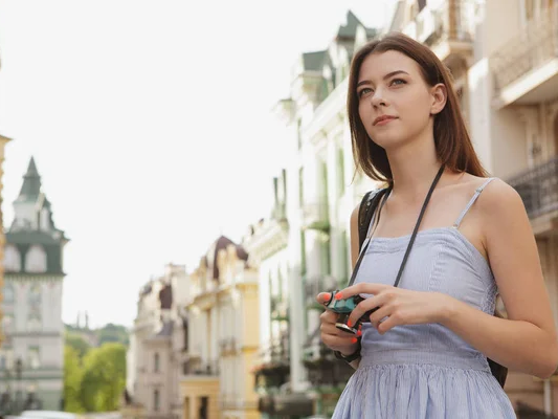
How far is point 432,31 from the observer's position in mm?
24479

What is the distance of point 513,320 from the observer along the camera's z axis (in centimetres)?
259

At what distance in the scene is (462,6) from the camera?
79.5 feet

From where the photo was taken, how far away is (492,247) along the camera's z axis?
8.67 feet

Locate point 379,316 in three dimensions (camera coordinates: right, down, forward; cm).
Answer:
(22, 24, 241)

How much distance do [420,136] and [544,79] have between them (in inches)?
710

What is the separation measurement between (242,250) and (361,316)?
6093 cm

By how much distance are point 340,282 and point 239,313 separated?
24.8 meters

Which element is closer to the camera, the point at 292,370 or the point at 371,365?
the point at 371,365

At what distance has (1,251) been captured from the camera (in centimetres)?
3897

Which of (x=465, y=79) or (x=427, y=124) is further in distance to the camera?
(x=465, y=79)

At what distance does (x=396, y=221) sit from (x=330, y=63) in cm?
3708

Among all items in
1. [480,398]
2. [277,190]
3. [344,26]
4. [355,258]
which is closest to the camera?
[480,398]

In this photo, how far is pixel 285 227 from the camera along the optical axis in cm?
4478

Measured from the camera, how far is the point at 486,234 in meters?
2.66

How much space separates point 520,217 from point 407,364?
0.45m

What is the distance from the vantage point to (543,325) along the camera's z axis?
2568 millimetres

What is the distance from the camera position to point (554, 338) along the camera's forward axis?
2.59 meters

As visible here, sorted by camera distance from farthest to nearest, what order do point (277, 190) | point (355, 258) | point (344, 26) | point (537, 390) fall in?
1. point (277, 190)
2. point (344, 26)
3. point (537, 390)
4. point (355, 258)

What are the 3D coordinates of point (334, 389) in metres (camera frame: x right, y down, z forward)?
(1.84, 5.97, 36.40)

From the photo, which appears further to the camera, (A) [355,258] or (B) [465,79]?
(B) [465,79]

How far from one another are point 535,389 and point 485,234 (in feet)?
64.1

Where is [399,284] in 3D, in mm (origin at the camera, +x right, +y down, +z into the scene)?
(292, 181, 2651)
